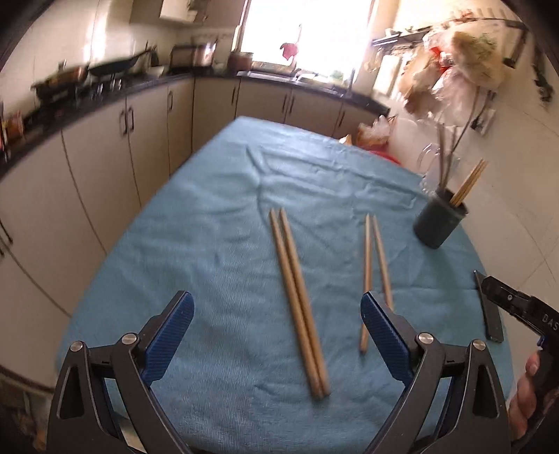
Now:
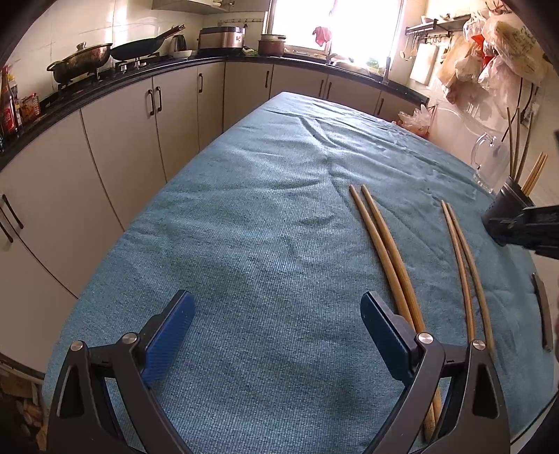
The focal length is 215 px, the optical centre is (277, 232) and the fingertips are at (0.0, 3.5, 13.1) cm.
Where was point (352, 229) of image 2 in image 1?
[264, 243]
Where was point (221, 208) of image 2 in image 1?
[174, 231]
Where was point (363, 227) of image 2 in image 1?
[273, 241]
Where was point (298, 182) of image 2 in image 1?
[230, 209]
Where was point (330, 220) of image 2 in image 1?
[249, 236]
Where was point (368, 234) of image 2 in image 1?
[276, 247]
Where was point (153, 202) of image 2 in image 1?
[131, 228]
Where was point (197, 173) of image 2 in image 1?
[159, 204]
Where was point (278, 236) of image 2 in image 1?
[209, 250]
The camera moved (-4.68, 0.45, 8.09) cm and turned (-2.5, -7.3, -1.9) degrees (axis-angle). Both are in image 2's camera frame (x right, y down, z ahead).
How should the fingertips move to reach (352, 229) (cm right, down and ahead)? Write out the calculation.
Same point in image 1: (264, 243)
Lens distortion: small
Corrected for the turn = (264, 243) rotated by (2.5, 7.3, 1.9) degrees = (291, 234)
Shift in x = 291 - 352 = -61 px
Pixels from centre = 291 - 277 = 14 px
Depth = (focal length * move right - pixels from centre * move ahead) / shift = (215 * (-4.68) - 14 * 8.09) / (-61) = (-1006.2 - 113.26) / (-61) = -1119.46 / (-61) = 18.4 cm
Right of the camera: about 6.7 cm
Down from the camera: about -0.3 cm
Offset = (right, down, depth) - fingertips = (6.7, -0.3, 18.4) - (0.0, 3.5, 13.1) = (6.7, -3.8, 5.3) cm
Would the fingertips close on that exact spot? no
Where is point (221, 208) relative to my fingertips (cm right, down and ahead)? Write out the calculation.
Same point in image 1: (174, 231)
Lens distortion: too large to triangulate
Depth by eye: about 16.6 cm
Right of the camera: about -4.5 cm
Down from the camera: about -1.9 cm
Offset = (right, down, depth) - fingertips = (-4.5, -1.9, 16.6) - (0.0, 3.5, 13.1) = (-4.5, -5.4, 3.5) cm
Would the fingertips close on that exact spot? no
